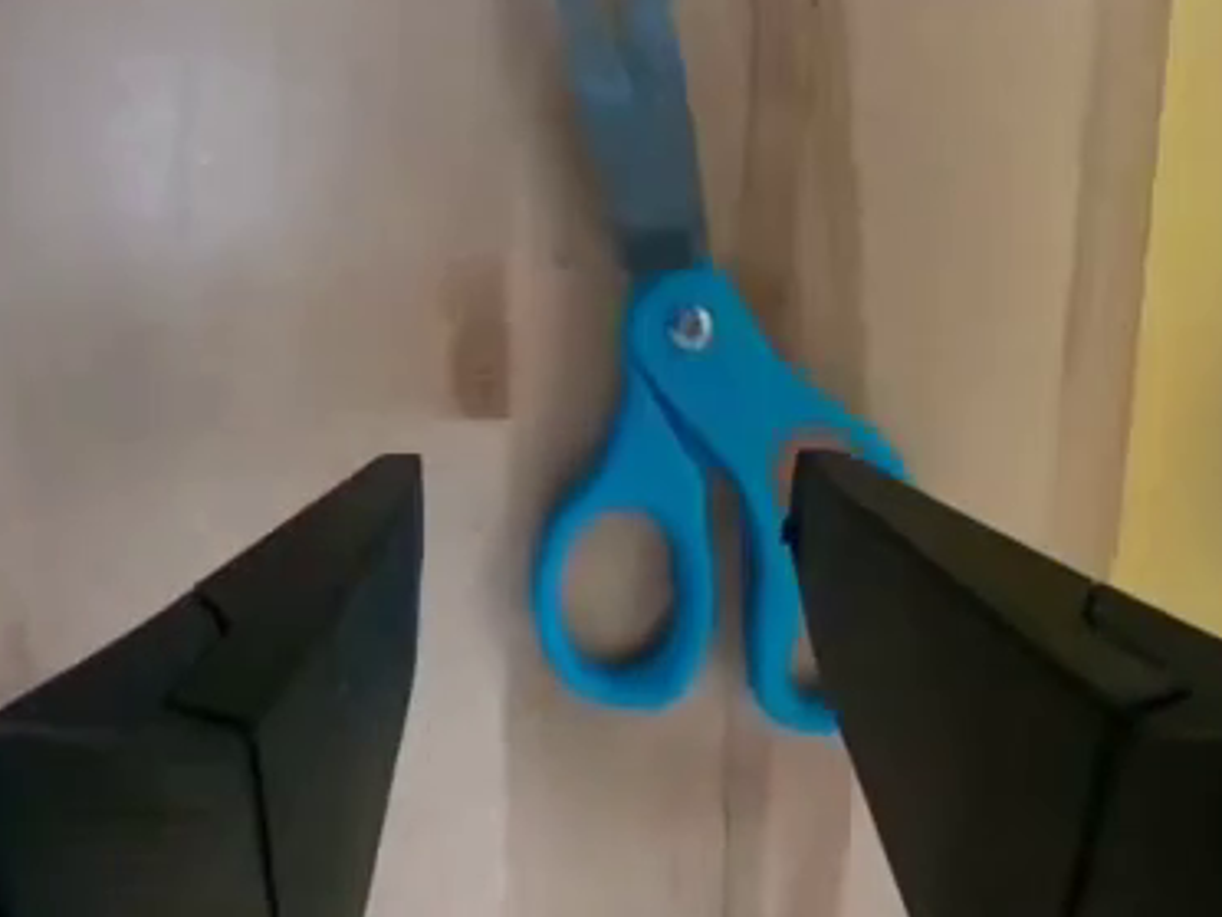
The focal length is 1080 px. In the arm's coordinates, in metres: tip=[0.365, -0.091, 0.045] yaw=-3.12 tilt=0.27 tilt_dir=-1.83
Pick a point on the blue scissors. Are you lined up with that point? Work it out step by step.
Blue scissors: at (721, 405)
Going straight down, the gripper lands at: (572, 418)
Gap right in the image ~ 0.021 m
Gap up in the image ~ 0.003 m
Image right, in the arm's axes = (cos(yaw), sin(yaw)) = (cos(-3.12), sin(-3.12)) = (-1.000, -0.022)
Image up, in the arm's axes = (-sin(yaw), cos(yaw)) = (0.022, -1.000)
Move = gap right * image right + gap up * image up = 0.021 * (-1.000, -0.022) + 0.003 * (0.022, -1.000) = (-0.021, -0.003) m
New position = tip + move = (0.365, -0.091) + (-0.021, -0.003) = (0.344, -0.094) m
Distance to move = sqrt((-0.021)**2 + (-0.003)**2) = 0.021 m
Lined up (within 0.02 m)? 0.021 >= 0.02, so no
